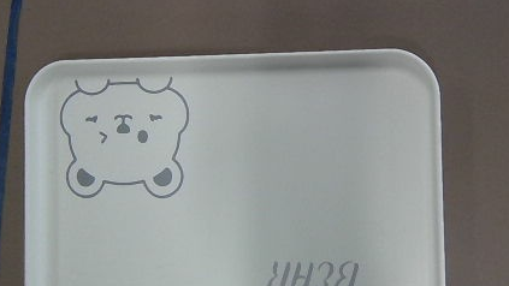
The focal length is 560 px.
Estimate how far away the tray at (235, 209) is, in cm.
42.0
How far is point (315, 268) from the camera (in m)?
0.398
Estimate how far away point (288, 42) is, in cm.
41.0
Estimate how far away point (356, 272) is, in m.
0.394
